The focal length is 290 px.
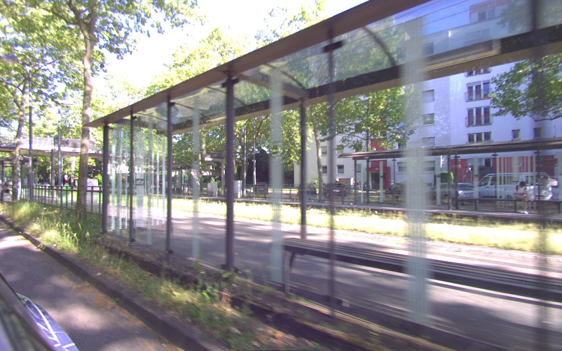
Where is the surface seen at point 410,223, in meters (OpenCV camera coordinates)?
(4.46, 1.59, 9.74)

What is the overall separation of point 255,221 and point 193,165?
281 inches

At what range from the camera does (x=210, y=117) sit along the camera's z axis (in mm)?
5928

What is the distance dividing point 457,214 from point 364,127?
101ft

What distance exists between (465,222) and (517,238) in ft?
9.64

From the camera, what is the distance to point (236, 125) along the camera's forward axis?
330 cm

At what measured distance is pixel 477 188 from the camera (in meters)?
12.2

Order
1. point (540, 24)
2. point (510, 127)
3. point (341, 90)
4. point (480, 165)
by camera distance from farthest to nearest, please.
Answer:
point (510, 127) > point (480, 165) > point (341, 90) > point (540, 24)

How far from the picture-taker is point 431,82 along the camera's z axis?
1.99 m

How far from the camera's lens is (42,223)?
313 inches

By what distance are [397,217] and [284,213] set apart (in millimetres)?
4238

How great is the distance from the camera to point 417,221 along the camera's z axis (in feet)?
33.4

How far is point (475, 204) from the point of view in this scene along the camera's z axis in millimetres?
12216

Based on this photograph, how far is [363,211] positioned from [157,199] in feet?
27.1

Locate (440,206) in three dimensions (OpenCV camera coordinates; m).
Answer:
(1.07, 0.21, 1.92)

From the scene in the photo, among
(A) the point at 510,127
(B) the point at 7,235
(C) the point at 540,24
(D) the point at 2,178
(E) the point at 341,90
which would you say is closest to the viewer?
(C) the point at 540,24

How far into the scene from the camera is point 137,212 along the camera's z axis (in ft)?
21.5

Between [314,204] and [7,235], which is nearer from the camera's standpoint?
[7,235]

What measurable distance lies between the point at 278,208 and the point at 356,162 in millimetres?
27329

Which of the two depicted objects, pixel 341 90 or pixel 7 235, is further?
pixel 7 235

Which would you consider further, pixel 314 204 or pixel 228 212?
pixel 314 204

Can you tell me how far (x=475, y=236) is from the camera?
275 inches

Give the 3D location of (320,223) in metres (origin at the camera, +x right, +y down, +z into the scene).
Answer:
(1.44, 1.55, 9.55)
